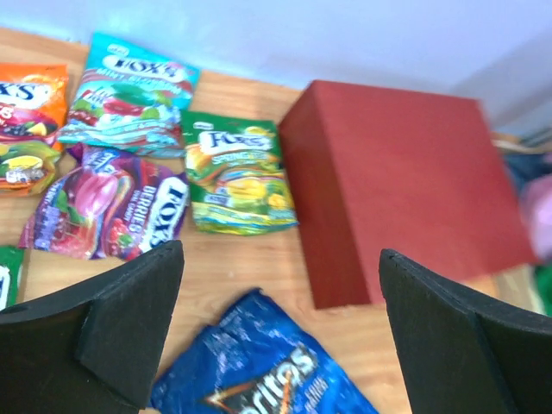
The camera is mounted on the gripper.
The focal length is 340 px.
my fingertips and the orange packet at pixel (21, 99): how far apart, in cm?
Approximately 36.4 centimetres.
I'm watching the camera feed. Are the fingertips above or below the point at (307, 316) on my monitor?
Above.
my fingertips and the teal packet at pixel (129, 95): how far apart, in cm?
Approximately 33.8 centimetres.
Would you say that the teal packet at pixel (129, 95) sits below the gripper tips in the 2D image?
No.
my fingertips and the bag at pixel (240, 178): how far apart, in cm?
Approximately 28.0 centimetres.
